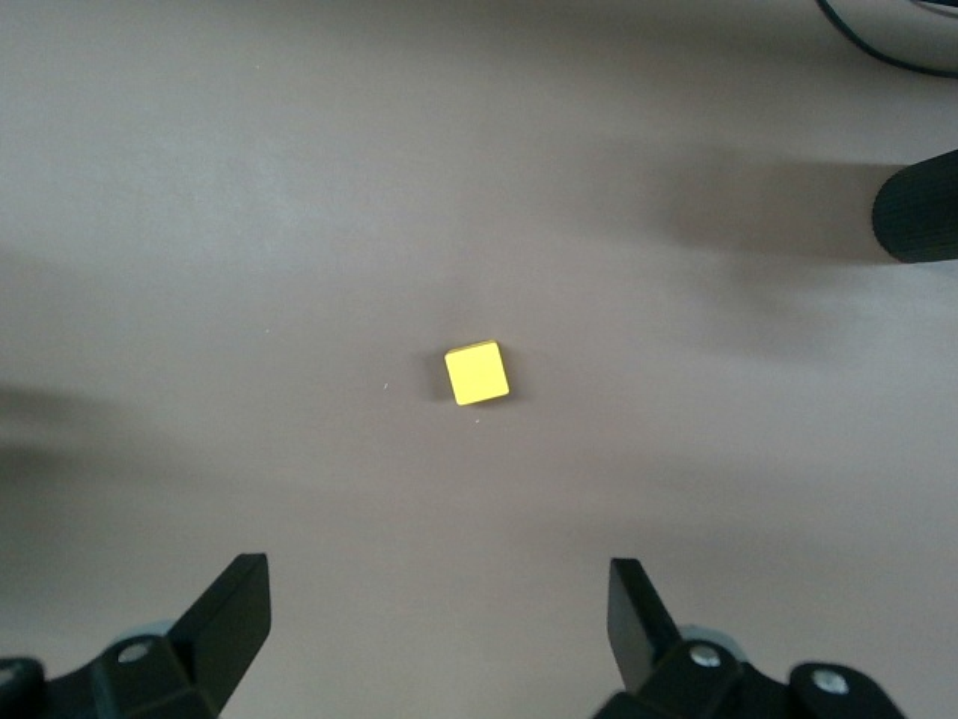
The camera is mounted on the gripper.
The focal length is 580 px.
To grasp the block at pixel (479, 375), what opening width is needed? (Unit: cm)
5.4
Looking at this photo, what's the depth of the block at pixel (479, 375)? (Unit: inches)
21.1
